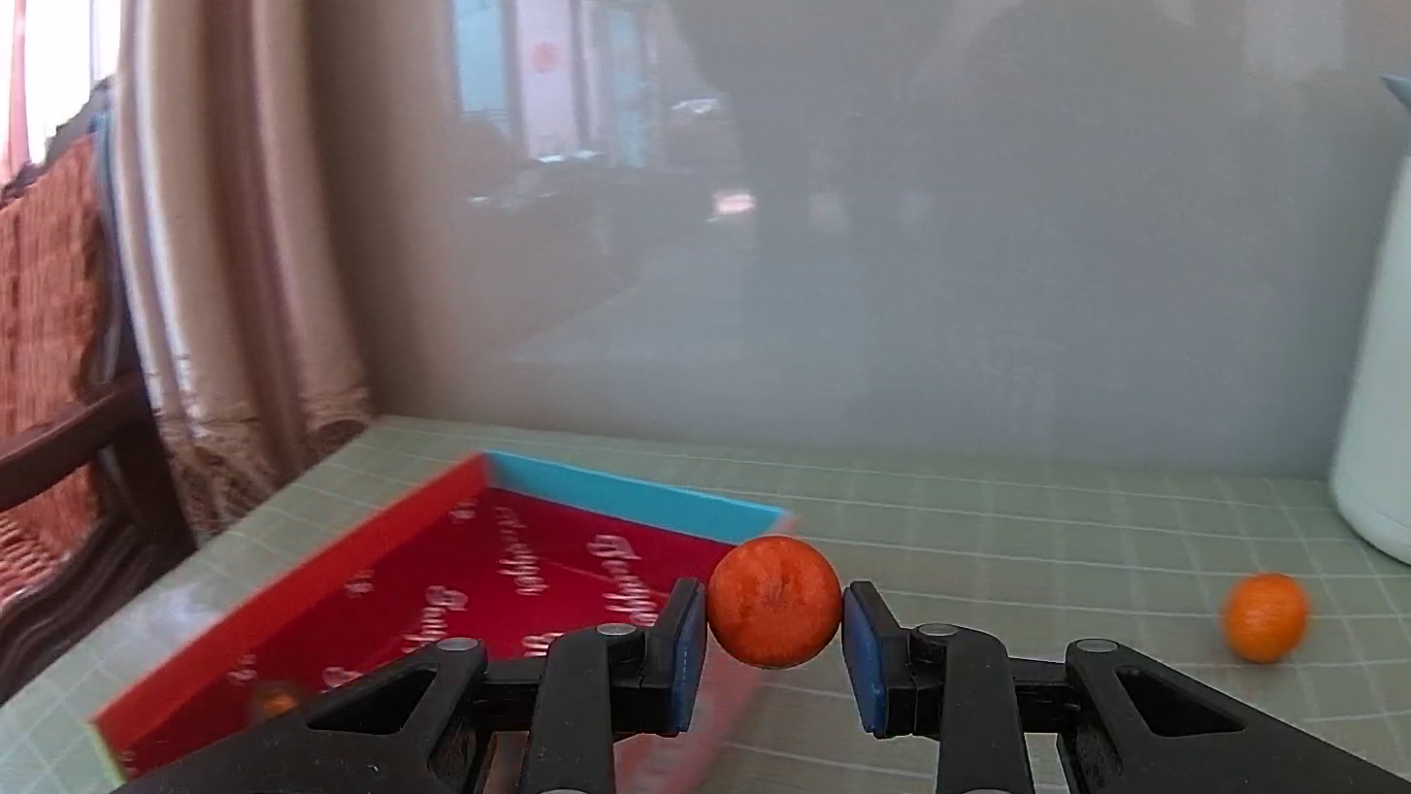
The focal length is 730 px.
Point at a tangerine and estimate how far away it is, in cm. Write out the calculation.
Location: (773, 596)
Endpoints: (774, 535), (774, 667)
Span in the image = 667 - 535 = 132 px
Actual span ≈ 2.4 cm
Distance from the camera = focal length * actual span / span in the image = 730 * 2.4 / 132 = 13.3 cm
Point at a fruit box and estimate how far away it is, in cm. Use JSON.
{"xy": [514, 552], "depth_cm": 36.2}
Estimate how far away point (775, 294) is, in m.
0.47
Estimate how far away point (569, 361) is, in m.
0.54
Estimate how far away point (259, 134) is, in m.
0.45
